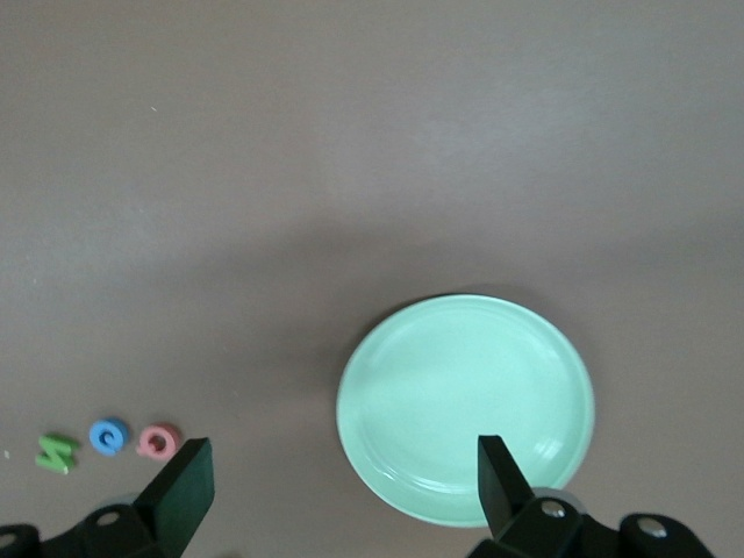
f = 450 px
Reaching the green letter at pixel (x=56, y=452) means the fingers travel 28.0 centimetres left, 12.6 centimetres down and 23.6 centimetres forward.
The pale green plate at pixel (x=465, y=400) sits 23.1 centimetres from the gripper's fingertips.
The remaining forward travel before the fingers are even with the red letter at pixel (x=157, y=440) is 23.5 centimetres.
The side-to-side move that centers the gripper on the red letter at pixel (x=157, y=440) is 18.5 centimetres left.
The forward distance from the fingertips along the gripper's axis to the blue letter at pixel (x=107, y=437) is 23.2 centimetres.
The left-right offset of the blue letter at pixel (x=107, y=437) with respect to the end effector is 23.0 centimetres left.
